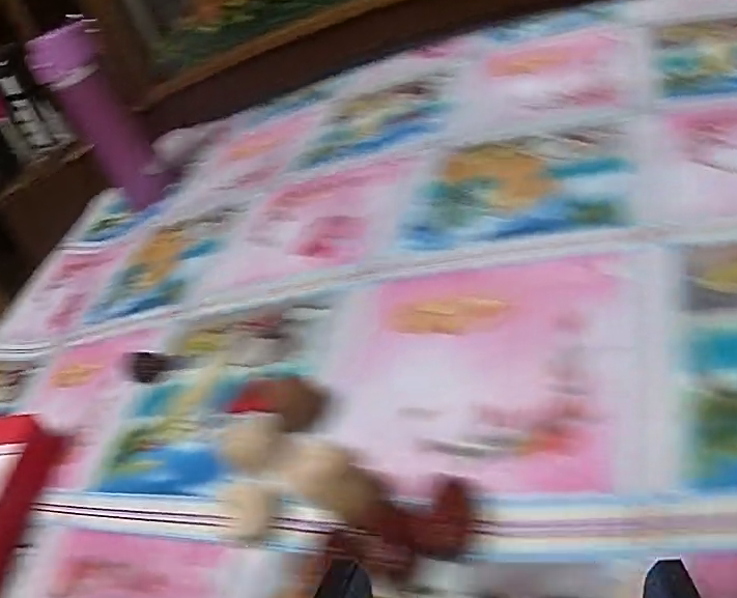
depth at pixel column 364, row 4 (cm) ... 125
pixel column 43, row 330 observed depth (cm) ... 53
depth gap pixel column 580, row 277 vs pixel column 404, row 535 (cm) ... 8
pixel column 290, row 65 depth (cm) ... 137
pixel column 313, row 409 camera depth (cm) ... 26
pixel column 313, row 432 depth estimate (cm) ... 26
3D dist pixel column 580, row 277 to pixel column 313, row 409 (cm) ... 13
